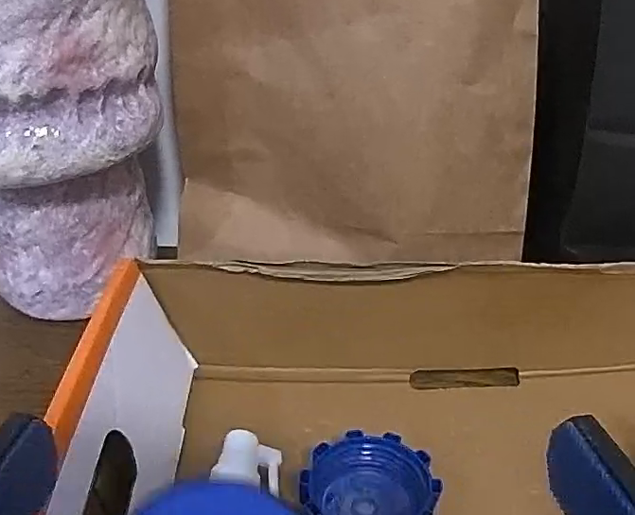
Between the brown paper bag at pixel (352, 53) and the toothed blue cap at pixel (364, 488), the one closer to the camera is the toothed blue cap.
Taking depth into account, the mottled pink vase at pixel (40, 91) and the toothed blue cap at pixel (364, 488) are 0.218 m apart.
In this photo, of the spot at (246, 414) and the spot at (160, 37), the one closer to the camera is the spot at (246, 414).
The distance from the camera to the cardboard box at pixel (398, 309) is 0.267 m.
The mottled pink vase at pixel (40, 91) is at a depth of 0.235 m.
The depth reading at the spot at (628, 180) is 0.269 m.
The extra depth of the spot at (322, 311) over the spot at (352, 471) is 0.052 m.
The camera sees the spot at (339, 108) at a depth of 0.297 m.
